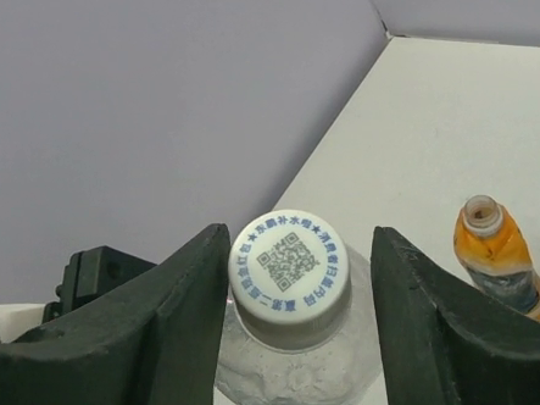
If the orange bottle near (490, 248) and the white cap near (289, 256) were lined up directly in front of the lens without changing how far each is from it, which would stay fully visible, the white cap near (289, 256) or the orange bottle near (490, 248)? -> the white cap
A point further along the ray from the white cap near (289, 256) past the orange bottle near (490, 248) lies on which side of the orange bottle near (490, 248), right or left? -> right
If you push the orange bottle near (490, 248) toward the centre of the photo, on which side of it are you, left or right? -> right
